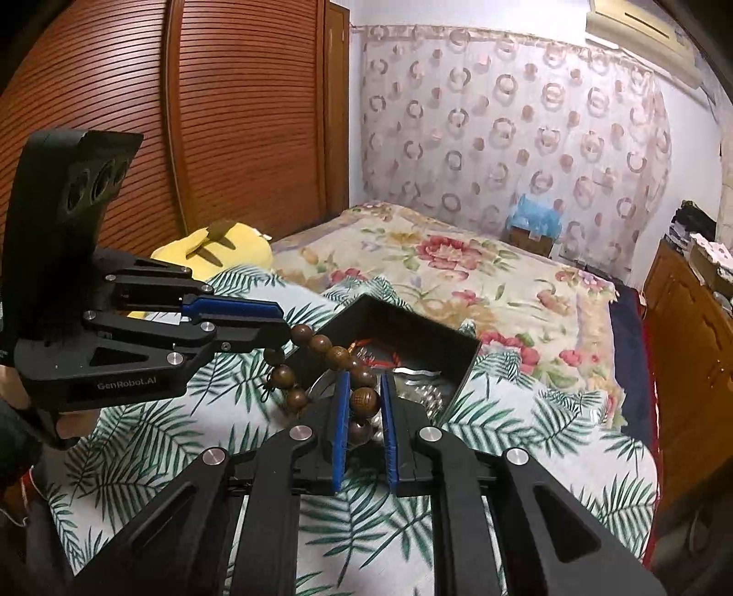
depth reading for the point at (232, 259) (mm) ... 674
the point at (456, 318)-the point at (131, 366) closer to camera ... point at (131, 366)
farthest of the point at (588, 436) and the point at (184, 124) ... point at (184, 124)
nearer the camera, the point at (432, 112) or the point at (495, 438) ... point at (495, 438)
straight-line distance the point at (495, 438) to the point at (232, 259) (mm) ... 697
